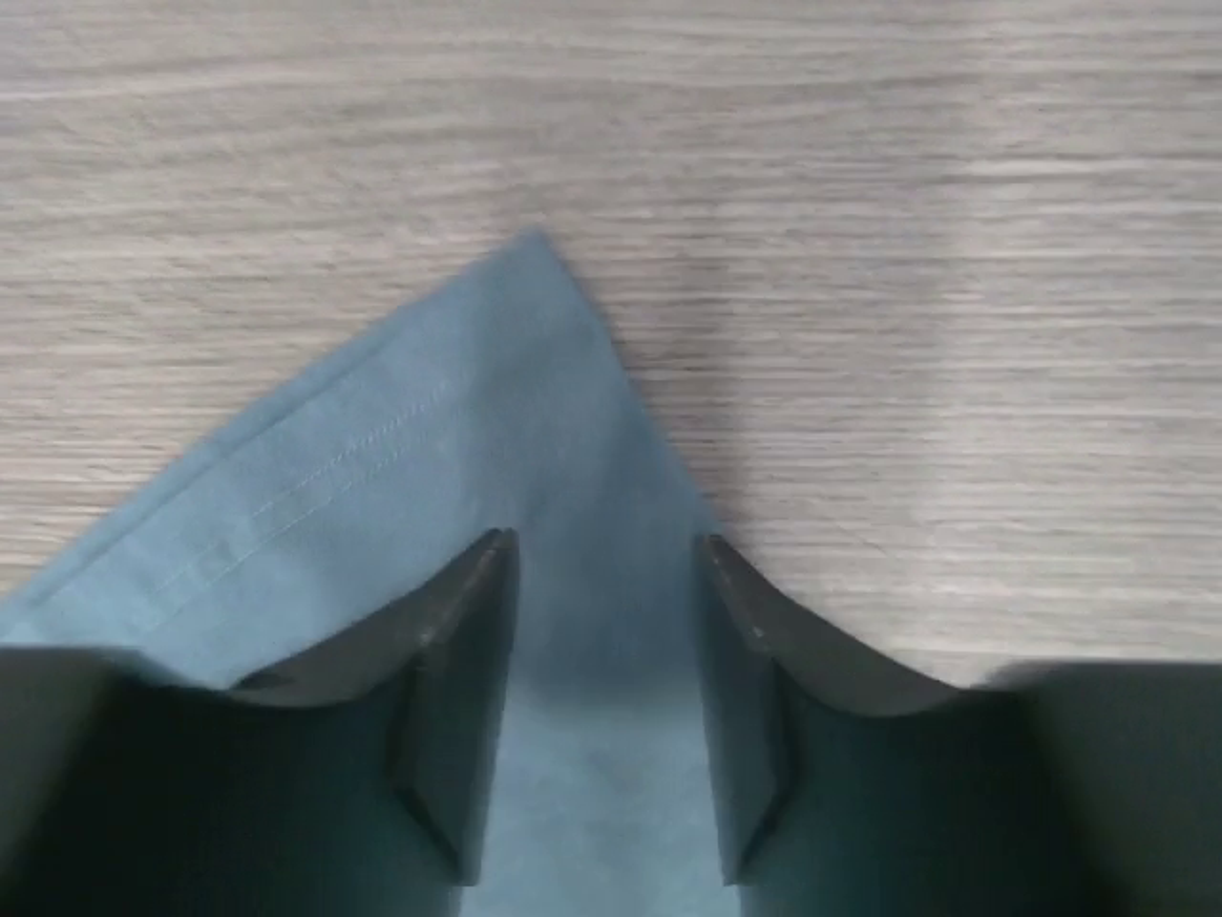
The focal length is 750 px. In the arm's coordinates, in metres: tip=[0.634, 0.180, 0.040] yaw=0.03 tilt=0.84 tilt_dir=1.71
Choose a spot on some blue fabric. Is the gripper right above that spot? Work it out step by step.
Blue fabric: pixel (485, 409)
Spot straight below the gripper: (604, 543)
Error right in the image: about -0.024 m
Error up in the image: about 0.028 m
Image right, in the arm's axes = (cos(yaw), sin(yaw)) = (cos(0.03), sin(0.03)) = (1.000, 0.030)
Image up, in the arm's axes = (-sin(yaw), cos(yaw)) = (-0.030, 1.000)
Move = error right * image right + error up * image up = -0.024 * (1.000, 0.030) + 0.028 * (-0.030, 1.000) = (-0.025, 0.027) m
Target = tip + move = (0.634, 0.180) + (-0.025, 0.027) = (0.609, 0.207) m
Distance to move = sqrt((-0.025)^2 + 0.027^2) = 0.037 m
Lined up (within 0.02 m)? 0.037 >= 0.02, so no
